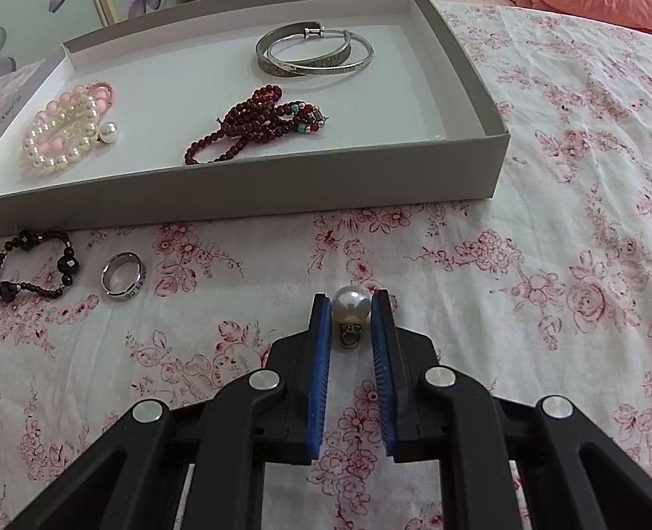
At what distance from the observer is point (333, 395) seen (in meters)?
0.117

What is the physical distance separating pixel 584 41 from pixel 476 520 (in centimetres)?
34.5

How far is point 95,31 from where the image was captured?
0.252 m

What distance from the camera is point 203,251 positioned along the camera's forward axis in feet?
0.498

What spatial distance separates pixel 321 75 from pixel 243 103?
0.056 metres

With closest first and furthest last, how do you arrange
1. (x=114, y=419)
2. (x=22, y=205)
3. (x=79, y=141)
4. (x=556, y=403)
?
(x=556, y=403)
(x=114, y=419)
(x=22, y=205)
(x=79, y=141)

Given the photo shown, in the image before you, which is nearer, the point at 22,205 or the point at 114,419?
the point at 114,419

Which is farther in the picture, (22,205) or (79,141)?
(79,141)

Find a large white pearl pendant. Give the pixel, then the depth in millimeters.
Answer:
[351,304], 119 millimeters

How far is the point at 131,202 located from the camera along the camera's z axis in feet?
0.474

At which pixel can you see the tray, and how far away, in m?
(229,198), 0.144 m

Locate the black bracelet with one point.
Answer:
(36, 266)

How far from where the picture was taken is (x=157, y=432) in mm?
63

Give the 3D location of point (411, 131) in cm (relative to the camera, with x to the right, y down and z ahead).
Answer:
(4.2, -6.4, 17.4)

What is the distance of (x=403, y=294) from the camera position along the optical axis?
0.133 meters

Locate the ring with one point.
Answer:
(124, 283)

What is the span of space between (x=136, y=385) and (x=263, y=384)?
0.074m

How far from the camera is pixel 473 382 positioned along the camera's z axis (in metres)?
0.076

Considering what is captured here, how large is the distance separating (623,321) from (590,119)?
5.07 inches

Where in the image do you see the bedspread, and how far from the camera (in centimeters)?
(600, 242), 13.2 centimeters

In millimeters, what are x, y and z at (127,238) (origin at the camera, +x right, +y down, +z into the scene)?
(-92, -9, 160)

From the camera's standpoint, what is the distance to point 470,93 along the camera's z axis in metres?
0.153
